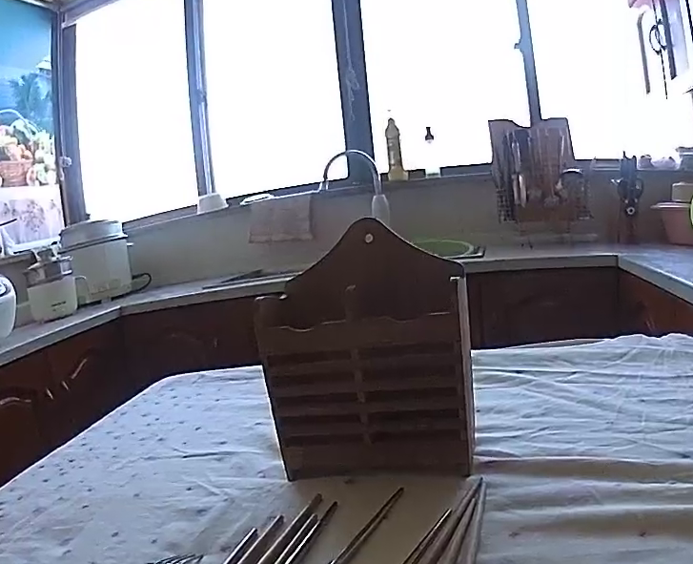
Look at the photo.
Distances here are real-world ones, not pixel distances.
[INFO] distance between the spot at pixel [234, 169] and the spot at pixel [73, 239]: 0.71 m
[INFO] more remote of the spot at pixel [234, 169] and the spot at pixel [73, 239]: the spot at pixel [234, 169]
[INFO] distant one of the spot at pixel [593, 518], the spot at pixel [467, 470]: the spot at pixel [467, 470]
[INFO] the spot at pixel [22, 219] depth (from camera): 2.17 m
[INFO] camera range to the spot at pixel [655, 411]: 0.45 m
[INFO] the spot at pixel [65, 64] z-depth: 2.44 m
